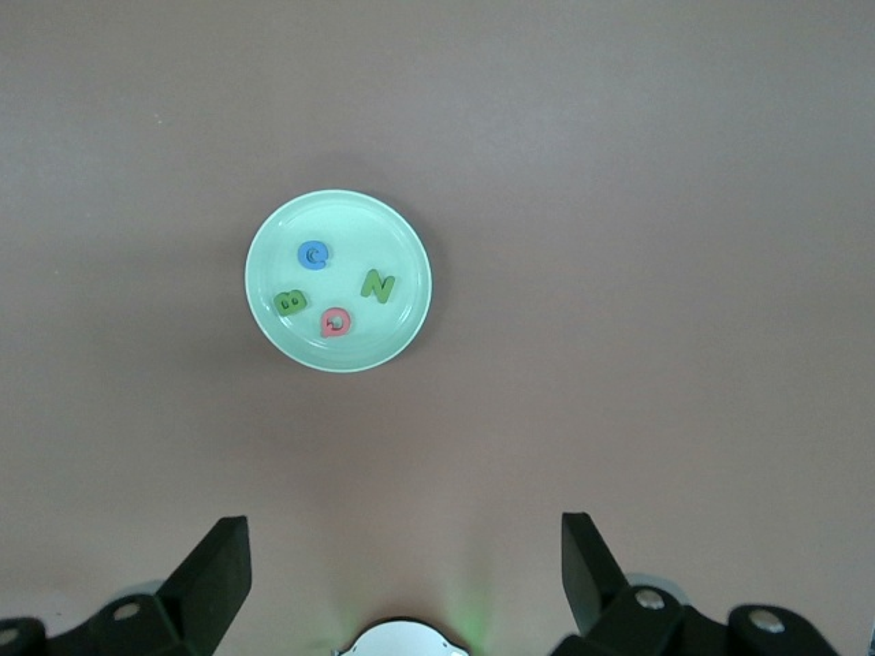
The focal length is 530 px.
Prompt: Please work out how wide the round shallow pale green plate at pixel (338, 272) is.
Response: It's about 19.7 centimeters across.

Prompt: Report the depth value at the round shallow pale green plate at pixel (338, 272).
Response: It's about 58.4 centimeters away.

